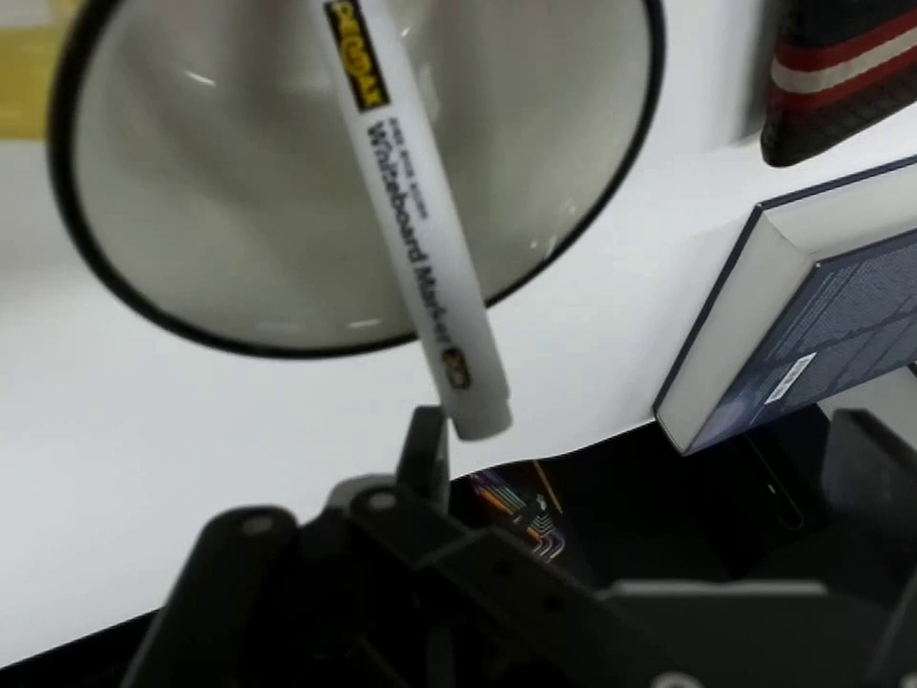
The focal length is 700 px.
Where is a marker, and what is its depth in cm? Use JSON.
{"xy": [414, 221], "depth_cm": 12.7}
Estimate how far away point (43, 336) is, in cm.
22.1
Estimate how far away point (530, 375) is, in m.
0.388
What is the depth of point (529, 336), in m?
0.354
